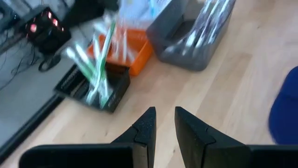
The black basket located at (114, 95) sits 20.8 cm from the gripper's fingertips.
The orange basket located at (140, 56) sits 24.3 cm from the gripper's fingertips.
